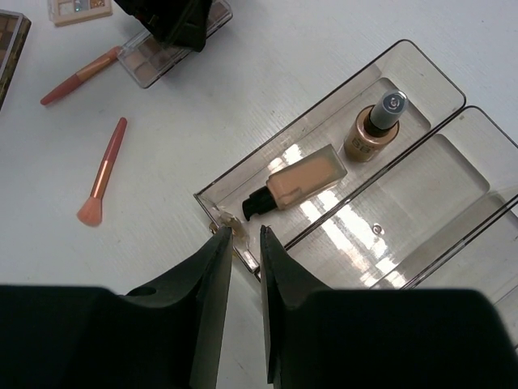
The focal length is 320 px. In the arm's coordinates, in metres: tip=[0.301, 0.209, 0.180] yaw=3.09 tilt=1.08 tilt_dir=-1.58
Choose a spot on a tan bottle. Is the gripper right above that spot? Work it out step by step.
Tan bottle: pixel (375, 129)
Where the gripper would land: (265, 248)
Gap right in the image ≈ 0.091 m
Gap up in the image ≈ 0.092 m
Image right, in the arm's axes = (cos(yaw), sin(yaw)) = (cos(3.09), sin(3.09)) = (-0.999, 0.052)
Image up, in the arm's axes = (-sin(yaw), cos(yaw)) = (-0.052, -0.999)
Move = gap right × image right + gap up × image up = 0.091 × (-0.999, 0.052) + 0.092 × (-0.052, -0.999) = (-0.096, -0.087) m
Goal = tip + move = (0.301, 0.209) + (-0.096, -0.087) = (0.205, 0.122) m
Length of the move = √((-0.096)² + (-0.087)²) = 0.130 m
Lined up (within 0.02 m)? 0.130 ≥ 0.02, so no
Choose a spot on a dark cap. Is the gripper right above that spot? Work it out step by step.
Dark cap: pixel (260, 203)
Where the gripper would land: (265, 248)
Gap right in the image ≈ -0.003 m
Gap up in the image ≈ 0.040 m
Image right, in the arm's axes = (cos(yaw), sin(yaw)) = (cos(3.09), sin(3.09)) = (-0.999, 0.052)
Image up, in the arm's axes = (-sin(yaw), cos(yaw)) = (-0.052, -0.999)
Move = gap right × image right + gap up × image up = -0.003 × (-0.999, 0.052) + 0.040 × (-0.052, -0.999) = (0.001, -0.040) m
Goal = tip + move = (0.301, 0.209) + (0.001, -0.040) = (0.302, 0.169) m
Length of the move = √(0.001² + (-0.040)²) = 0.040 m
Lined up (within 0.02 m)? 0.040 ≥ 0.02, so no
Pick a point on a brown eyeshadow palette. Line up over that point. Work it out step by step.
Brown eyeshadow palette: pixel (14, 26)
Where the gripper would land: (265, 248)
Gap right in the image ≈ -0.291 m
Gap up in the image ≈ 0.251 m
Image right, in the arm's axes = (cos(yaw), sin(yaw)) = (cos(3.09), sin(3.09)) = (-0.999, 0.052)
Image up, in the arm's axes = (-sin(yaw), cos(yaw)) = (-0.052, -0.999)
Move = gap right × image right + gap up × image up = -0.291 × (-0.999, 0.052) + 0.251 × (-0.052, -0.999) = (0.278, -0.266) m
Goal = tip + move = (0.301, 0.209) + (0.278, -0.266) = (0.579, -0.057) m
Length of the move = √(0.278² + (-0.266)²) = 0.385 m
Already lined up (within 0.02 m)? 0.385 ≥ 0.02, so no
